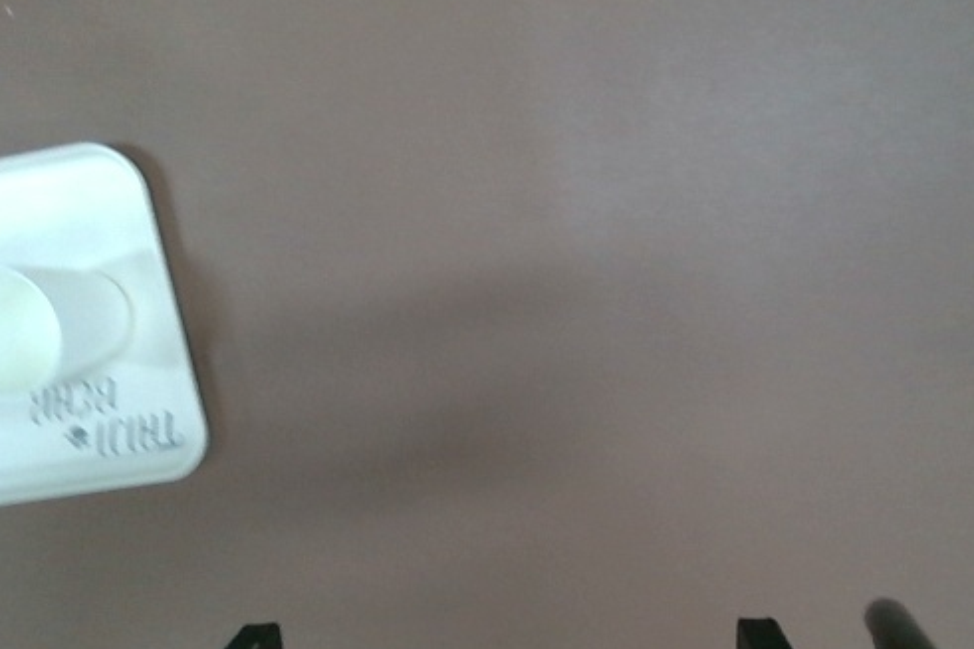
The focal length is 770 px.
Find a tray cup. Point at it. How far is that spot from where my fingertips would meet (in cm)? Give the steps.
Where the fingertips would meet: pixel (509, 632), depth: about 16.4 cm
Tray cup: pixel (12, 326), depth: about 45.3 cm
Ahead = object depth - fingertip depth = 45.3 - 16.4 = 28.9 cm
Right of the fingertips: about -31.5 cm
Down from the fingertips: about -7.5 cm
Distance = sqrt(ahead^2 + right^2 + down^2) = sqrt(28.9^2 + (-31.5)^2 + (-7.5)^2) = 43.4 cm
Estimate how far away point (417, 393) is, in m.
0.497
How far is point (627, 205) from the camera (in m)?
0.467
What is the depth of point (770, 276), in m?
0.468
